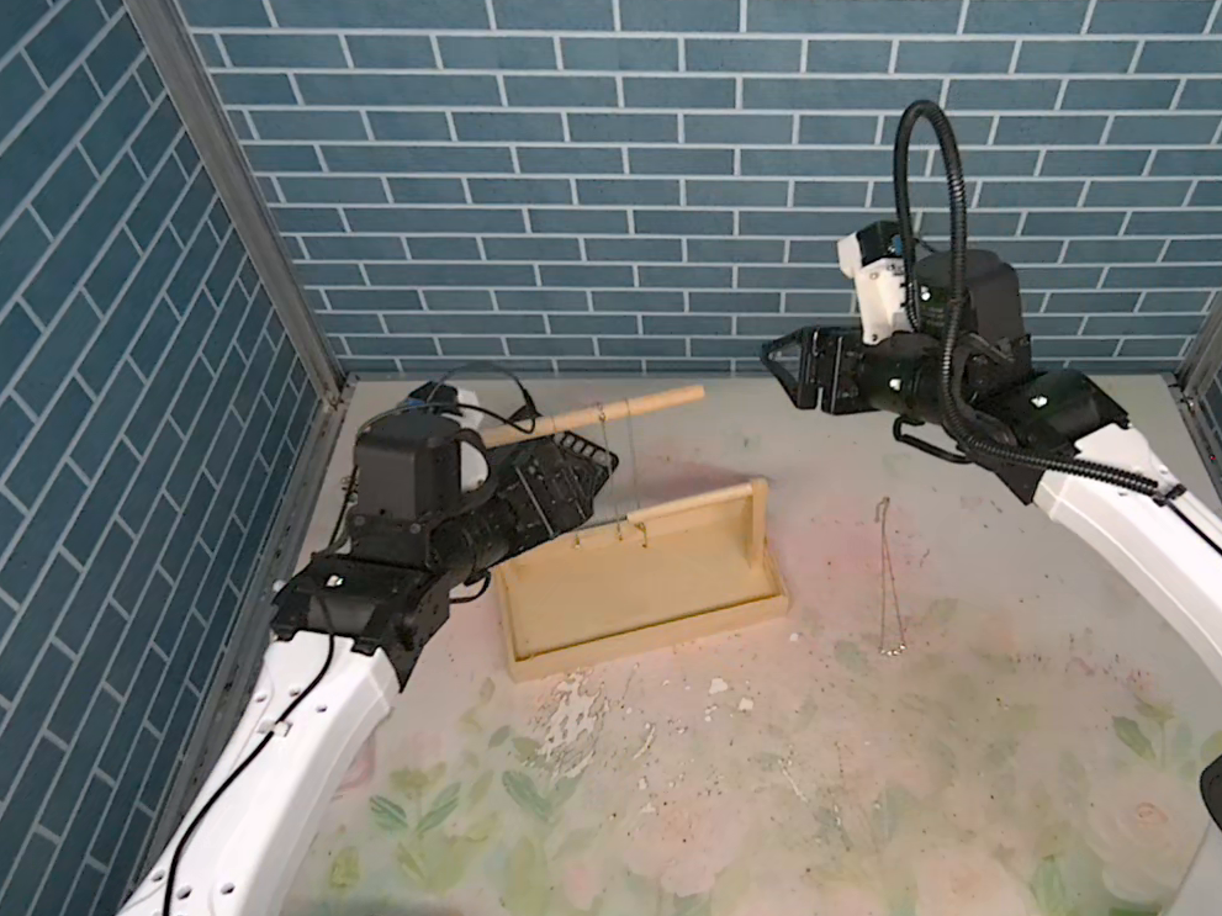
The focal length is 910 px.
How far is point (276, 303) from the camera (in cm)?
113.4
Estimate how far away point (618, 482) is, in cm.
111.5
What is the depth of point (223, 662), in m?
1.016
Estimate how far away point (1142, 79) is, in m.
0.946
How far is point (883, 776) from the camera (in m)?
0.902
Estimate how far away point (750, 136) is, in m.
0.992
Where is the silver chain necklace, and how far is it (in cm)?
(892, 624), 99.9 cm
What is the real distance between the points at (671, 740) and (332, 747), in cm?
47.9
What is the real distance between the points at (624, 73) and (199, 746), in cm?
83.4
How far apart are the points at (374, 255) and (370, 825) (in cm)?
65.8
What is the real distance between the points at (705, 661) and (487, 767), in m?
0.243
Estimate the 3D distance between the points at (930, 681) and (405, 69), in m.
0.843
